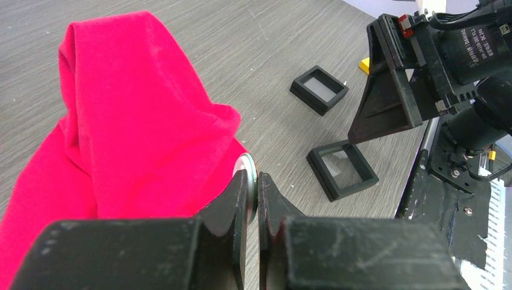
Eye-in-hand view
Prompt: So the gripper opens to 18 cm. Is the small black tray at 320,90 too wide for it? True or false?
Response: False.

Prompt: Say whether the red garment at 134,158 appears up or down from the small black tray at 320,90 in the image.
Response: Down.

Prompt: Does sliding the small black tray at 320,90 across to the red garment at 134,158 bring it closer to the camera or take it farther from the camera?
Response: Closer.

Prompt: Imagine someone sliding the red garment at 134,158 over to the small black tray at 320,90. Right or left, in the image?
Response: Right.

